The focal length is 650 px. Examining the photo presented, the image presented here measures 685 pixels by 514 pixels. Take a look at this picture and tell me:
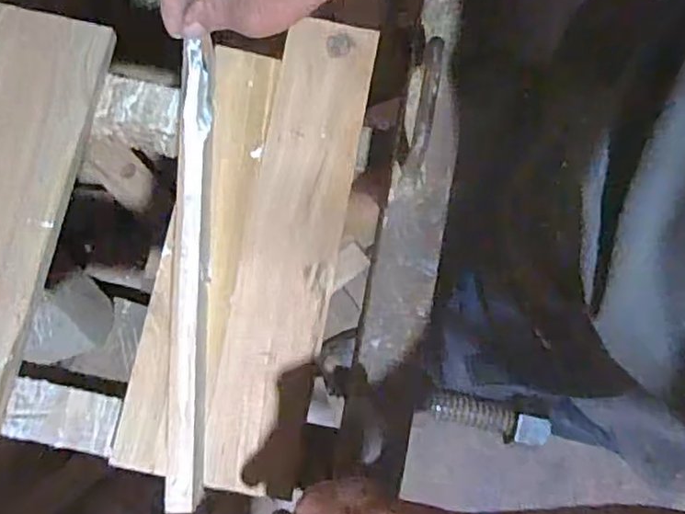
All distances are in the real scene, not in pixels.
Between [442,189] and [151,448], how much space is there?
0.338 meters

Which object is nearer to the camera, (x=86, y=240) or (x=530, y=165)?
(x=530, y=165)

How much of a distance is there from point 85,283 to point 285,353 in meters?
0.648

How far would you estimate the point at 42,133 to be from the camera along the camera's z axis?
592mm

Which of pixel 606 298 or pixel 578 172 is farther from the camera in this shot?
pixel 578 172

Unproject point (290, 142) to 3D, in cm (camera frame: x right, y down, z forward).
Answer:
(-5.1, -11.1, 62.0)

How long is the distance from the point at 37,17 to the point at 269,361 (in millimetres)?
401

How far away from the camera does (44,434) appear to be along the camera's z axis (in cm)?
58.3

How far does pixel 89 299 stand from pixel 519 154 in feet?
2.605

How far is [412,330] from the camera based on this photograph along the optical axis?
54.4 cm

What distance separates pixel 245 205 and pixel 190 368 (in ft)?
0.528

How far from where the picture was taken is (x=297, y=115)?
24.64 inches

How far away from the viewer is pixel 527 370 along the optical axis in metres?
0.606

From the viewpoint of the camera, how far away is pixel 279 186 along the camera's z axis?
0.609 metres

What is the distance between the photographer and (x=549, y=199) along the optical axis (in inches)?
24.56

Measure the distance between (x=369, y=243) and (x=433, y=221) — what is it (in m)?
0.734

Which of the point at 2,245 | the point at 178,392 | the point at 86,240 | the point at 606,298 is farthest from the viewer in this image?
the point at 86,240

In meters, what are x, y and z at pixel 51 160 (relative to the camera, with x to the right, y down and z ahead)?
(-0.273, -0.090, 0.588)

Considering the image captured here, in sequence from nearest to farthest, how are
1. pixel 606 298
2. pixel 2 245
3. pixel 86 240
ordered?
pixel 606 298
pixel 2 245
pixel 86 240

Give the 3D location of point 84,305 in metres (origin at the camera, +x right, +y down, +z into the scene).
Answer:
(-0.444, 0.083, 1.094)

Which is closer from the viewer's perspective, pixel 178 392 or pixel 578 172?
pixel 178 392

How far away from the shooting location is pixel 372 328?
21.44 inches

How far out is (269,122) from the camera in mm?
621
